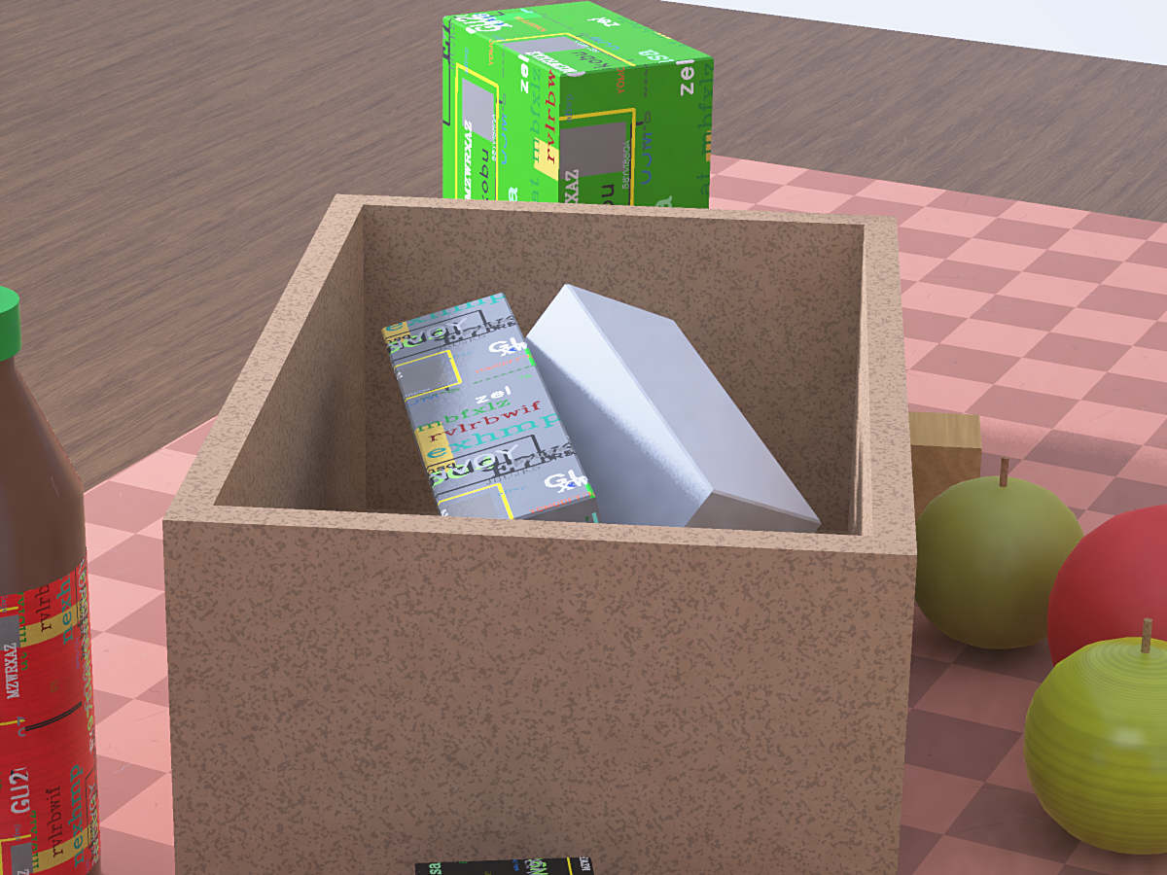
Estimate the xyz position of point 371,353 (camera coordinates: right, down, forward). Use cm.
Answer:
(-7.6, -3.0, 109.1)

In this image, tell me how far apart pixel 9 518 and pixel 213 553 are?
5.6 cm

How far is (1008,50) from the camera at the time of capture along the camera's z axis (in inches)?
216.12

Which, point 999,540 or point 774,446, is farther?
point 774,446

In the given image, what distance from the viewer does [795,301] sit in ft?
3.514

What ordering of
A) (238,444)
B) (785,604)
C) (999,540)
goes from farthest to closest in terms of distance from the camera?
(999,540) → (238,444) → (785,604)

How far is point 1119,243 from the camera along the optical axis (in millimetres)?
1439

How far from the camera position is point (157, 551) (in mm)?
1081

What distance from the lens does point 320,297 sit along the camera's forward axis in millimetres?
983

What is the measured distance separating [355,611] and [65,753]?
3.49 inches

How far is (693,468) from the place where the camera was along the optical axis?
0.918 metres

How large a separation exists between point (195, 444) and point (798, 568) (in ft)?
1.435

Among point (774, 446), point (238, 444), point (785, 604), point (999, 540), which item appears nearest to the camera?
point (785, 604)

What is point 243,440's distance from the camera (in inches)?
33.76

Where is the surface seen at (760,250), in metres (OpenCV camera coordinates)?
(0.062, -0.066, 1.065)

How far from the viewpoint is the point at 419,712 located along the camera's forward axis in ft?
2.685

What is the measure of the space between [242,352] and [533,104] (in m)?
2.838

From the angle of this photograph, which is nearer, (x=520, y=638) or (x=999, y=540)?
(x=520, y=638)

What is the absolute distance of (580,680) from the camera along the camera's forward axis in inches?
31.93

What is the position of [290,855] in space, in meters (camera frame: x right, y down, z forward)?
(-0.081, 0.116, 0.838)

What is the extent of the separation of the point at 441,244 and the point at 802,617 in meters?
0.317

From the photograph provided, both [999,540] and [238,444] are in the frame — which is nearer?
[238,444]

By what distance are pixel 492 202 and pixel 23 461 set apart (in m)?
0.322
